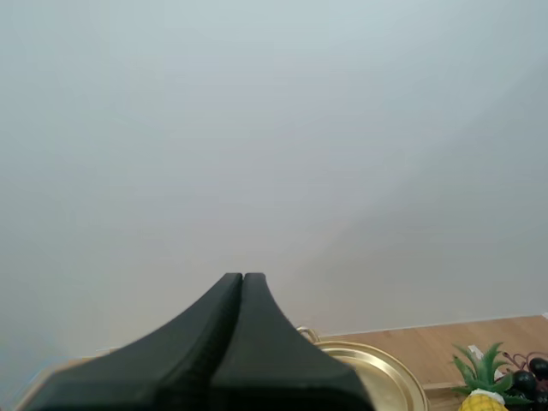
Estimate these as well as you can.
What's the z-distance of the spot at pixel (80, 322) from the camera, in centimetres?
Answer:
53.0
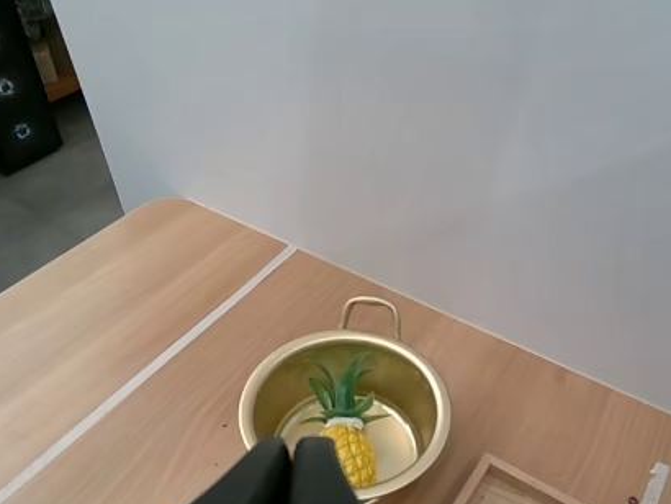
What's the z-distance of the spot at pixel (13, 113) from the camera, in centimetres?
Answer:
215.2
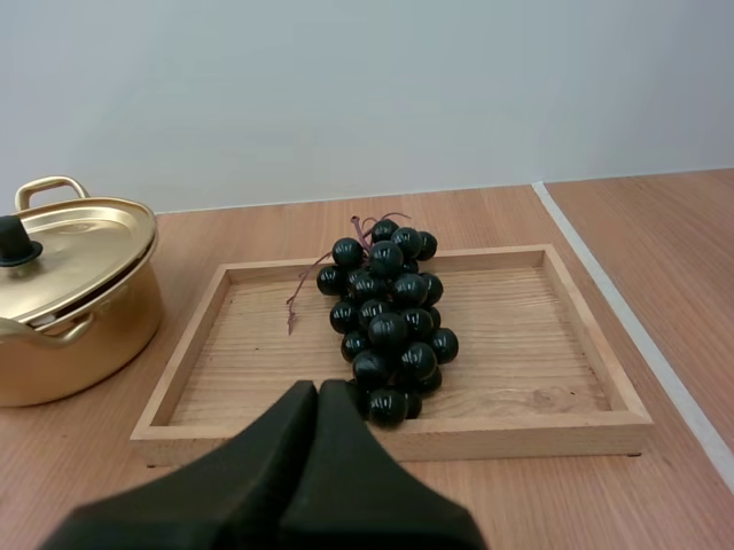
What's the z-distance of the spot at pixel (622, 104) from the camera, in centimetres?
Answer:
42.0
